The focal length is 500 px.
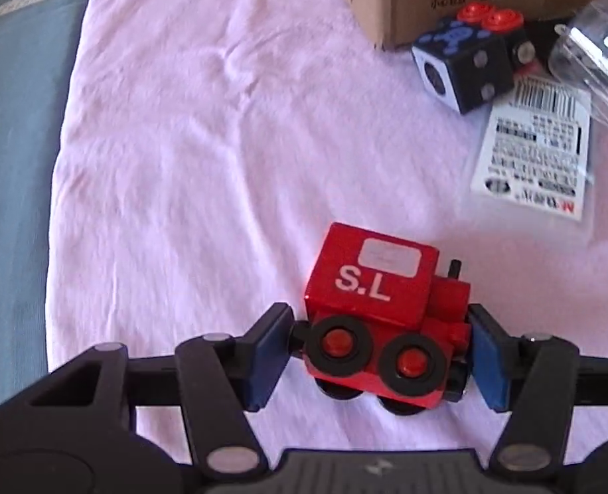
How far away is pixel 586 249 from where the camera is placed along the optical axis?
17.1 cm

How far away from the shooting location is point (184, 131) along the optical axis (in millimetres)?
226

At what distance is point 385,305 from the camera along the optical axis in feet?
0.430

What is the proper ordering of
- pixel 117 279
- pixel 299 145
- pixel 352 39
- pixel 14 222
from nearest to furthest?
1. pixel 117 279
2. pixel 299 145
3. pixel 352 39
4. pixel 14 222

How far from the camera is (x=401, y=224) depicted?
0.188 meters

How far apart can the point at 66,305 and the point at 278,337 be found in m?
0.108

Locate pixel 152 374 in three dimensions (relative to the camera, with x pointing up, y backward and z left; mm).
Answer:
(-27, -101, 33)

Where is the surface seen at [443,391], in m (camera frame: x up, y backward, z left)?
(-0.039, -0.125, -0.036)

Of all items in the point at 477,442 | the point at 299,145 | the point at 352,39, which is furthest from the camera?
the point at 352,39

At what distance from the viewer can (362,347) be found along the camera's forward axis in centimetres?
12.8

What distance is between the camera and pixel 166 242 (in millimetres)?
197

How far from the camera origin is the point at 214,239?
19.5 cm

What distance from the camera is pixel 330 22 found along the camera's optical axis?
25.5 cm

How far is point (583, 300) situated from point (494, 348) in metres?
0.080

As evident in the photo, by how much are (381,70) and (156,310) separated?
0.153 metres

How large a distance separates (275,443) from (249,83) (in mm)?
167

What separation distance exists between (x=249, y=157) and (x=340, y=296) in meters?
0.101

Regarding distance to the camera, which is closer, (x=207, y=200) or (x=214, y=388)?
(x=214, y=388)

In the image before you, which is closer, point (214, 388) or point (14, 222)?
point (214, 388)

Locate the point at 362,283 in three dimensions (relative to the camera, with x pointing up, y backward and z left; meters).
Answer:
(-0.010, -0.135, -0.016)

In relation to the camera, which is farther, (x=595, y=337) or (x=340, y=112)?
(x=340, y=112)

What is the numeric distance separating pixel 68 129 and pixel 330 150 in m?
0.142

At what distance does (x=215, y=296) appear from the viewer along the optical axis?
18.2 cm
